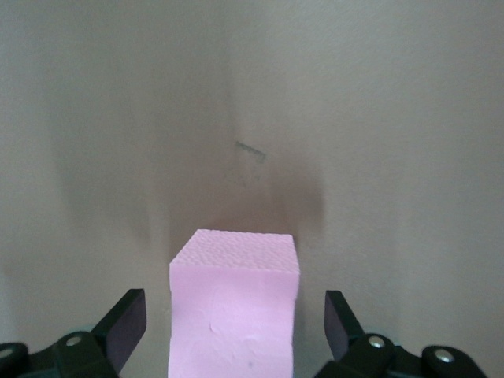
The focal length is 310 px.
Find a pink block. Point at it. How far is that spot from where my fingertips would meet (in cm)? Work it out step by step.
Where the fingertips would meet: pixel (235, 307), depth ~ 16.4 cm
Pink block: pixel (235, 279), depth ~ 13.5 cm
Ahead = object depth - fingertip depth = 13.5 - 16.4 = -2.9 cm
Right of the fingertips ~ 0.2 cm
Down from the fingertips ~ -2.3 cm
Total distance = sqrt(ahead**2 + right**2 + down**2) = sqrt((-2.9)**2 + 0.2**2 + (-2.3)**2) = 3.7 cm
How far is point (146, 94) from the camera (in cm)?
18.5
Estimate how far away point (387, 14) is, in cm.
17.1
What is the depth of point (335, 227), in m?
0.190
